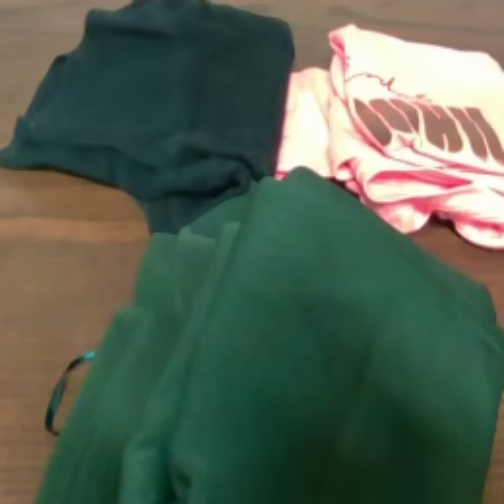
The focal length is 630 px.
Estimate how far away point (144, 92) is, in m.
0.375
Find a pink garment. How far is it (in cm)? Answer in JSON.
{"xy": [409, 125], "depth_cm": 32.2}
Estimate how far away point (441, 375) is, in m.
0.213
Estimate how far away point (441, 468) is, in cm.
19.9
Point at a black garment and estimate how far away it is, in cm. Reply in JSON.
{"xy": [152, 117], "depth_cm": 36.4}
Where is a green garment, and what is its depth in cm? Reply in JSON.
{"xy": [264, 481], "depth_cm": 16.9}
